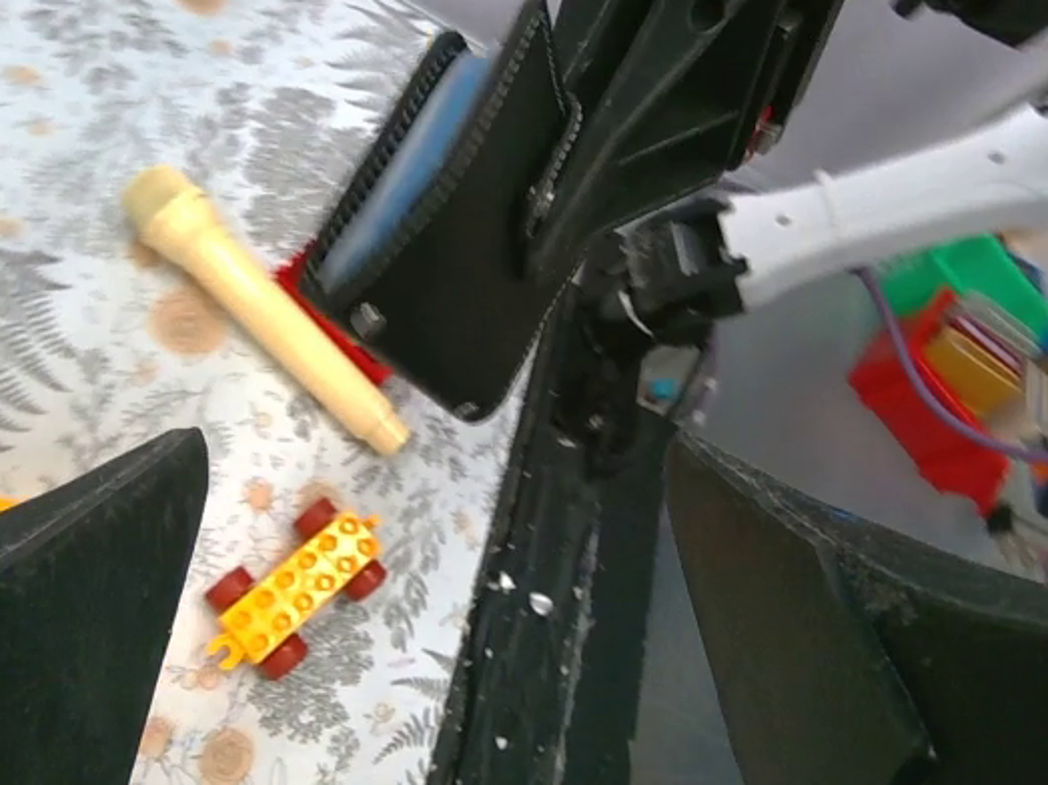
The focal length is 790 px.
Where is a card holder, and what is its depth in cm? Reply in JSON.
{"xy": [443, 301], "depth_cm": 18.9}
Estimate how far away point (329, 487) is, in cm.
49.6
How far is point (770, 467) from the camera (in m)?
0.67
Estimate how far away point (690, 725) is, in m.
0.54
